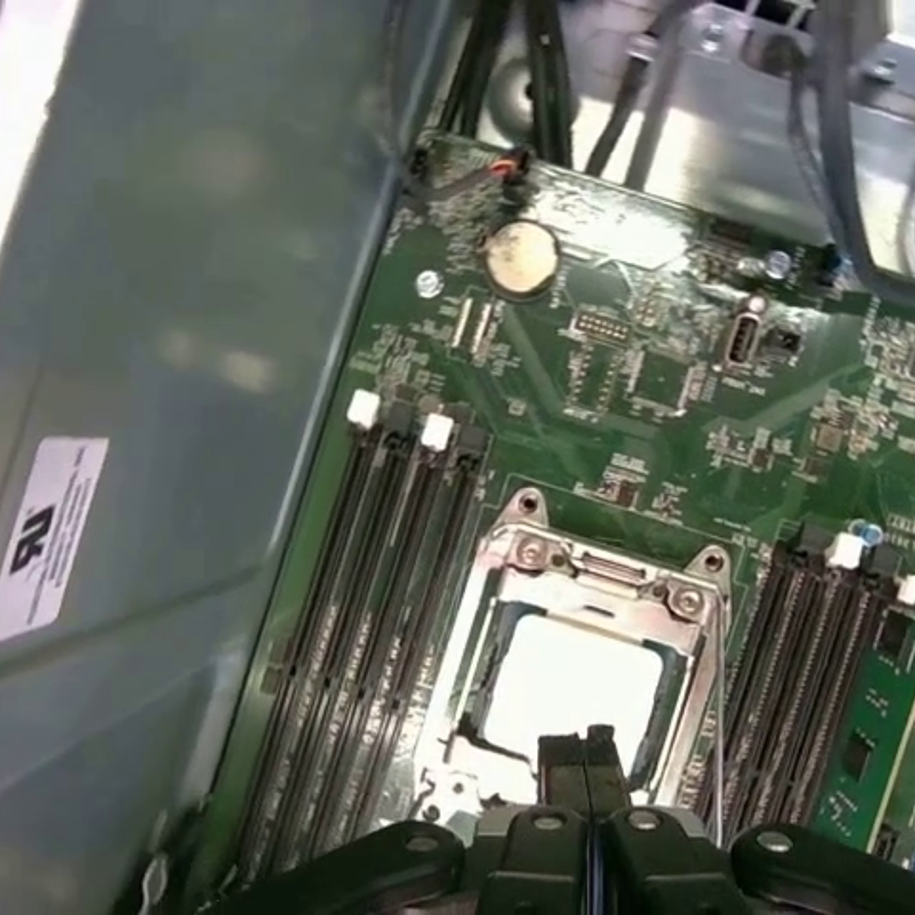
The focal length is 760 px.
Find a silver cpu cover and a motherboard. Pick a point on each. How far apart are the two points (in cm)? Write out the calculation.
Silver cpu cover: at (574, 633), depth: about 21.0 cm
Motherboard: at (656, 485), depth: about 21.8 cm
Gap across the image: about 4.7 cm
Depth gap = 21.8 - 21.0 = 0.8 cm
Straight-line distance = sqrt(gap across the image^2 + depth gap^2) = sqrt(4.7^2 + 0.8^2) = 4.8 cm
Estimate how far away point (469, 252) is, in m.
0.22
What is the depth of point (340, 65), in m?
0.16
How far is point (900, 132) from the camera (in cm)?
23.1
